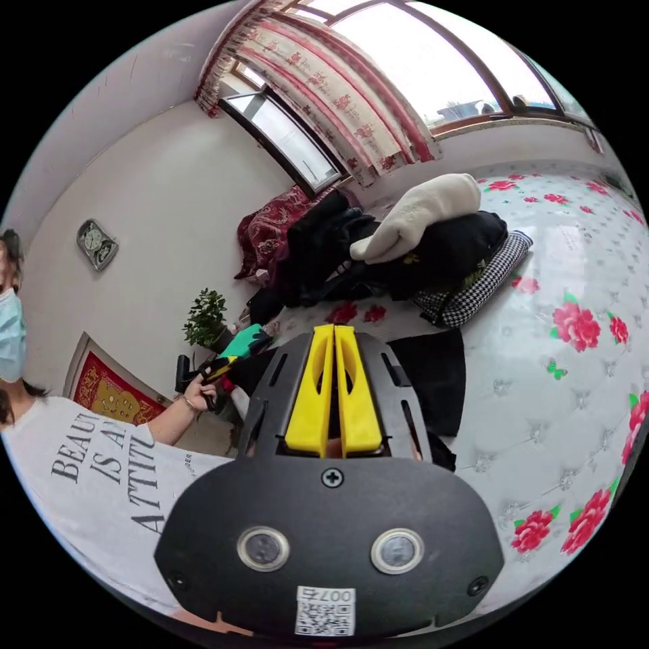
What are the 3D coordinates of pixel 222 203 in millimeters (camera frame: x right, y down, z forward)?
(-962, -1171, 1369)

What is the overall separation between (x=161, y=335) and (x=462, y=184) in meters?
2.008

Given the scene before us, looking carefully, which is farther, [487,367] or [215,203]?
[215,203]

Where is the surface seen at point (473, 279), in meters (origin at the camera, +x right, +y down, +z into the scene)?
(0.351, -0.122, 0.362)

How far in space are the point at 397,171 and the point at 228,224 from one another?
5.066 ft

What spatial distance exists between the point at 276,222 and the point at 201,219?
2.360 ft

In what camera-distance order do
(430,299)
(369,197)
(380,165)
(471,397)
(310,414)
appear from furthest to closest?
(369,197), (380,165), (430,299), (471,397), (310,414)

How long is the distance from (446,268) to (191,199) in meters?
1.980

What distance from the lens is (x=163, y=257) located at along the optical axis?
1.171 meters

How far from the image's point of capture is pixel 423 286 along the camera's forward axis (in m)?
0.466

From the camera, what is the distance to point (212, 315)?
45.61 inches

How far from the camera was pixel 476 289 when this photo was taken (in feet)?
1.180

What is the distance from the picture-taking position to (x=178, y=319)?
52.51 inches

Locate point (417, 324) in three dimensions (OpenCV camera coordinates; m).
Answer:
(0.260, -0.019, 0.504)

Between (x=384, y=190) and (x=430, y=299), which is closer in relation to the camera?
(x=430, y=299)

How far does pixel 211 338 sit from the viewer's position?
1139 mm

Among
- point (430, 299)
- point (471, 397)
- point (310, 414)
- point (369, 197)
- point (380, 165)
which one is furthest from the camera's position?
point (369, 197)

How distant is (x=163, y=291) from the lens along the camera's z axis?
1225 millimetres

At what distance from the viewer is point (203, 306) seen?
1.137 metres

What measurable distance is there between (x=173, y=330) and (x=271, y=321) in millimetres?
968

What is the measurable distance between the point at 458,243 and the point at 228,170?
6.856 feet

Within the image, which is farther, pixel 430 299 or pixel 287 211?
pixel 287 211

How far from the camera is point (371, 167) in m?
1.209
